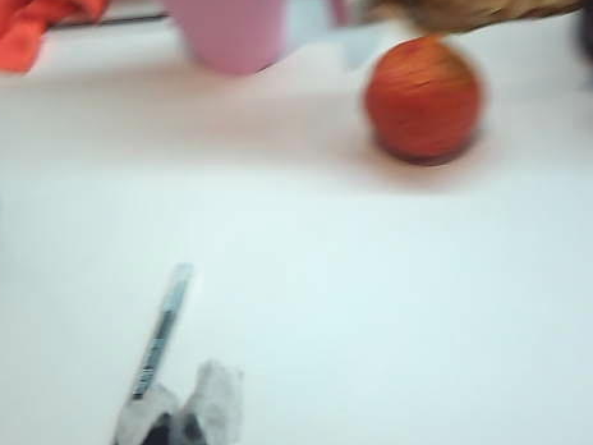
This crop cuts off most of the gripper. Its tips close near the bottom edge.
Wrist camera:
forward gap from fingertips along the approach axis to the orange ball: 0.260 meters
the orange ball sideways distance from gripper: right by 0.114 meters
